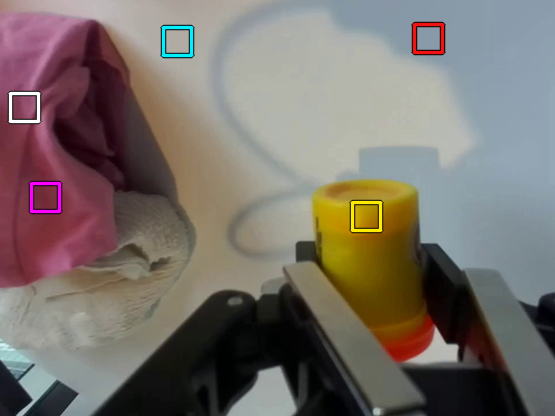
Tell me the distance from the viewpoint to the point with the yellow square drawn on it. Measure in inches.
about 5.0 in
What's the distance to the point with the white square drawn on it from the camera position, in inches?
about 8.2 in
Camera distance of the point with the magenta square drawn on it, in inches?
about 8.8 in
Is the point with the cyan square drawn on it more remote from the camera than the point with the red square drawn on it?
yes
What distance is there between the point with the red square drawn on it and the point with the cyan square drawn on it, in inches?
about 4.9 in
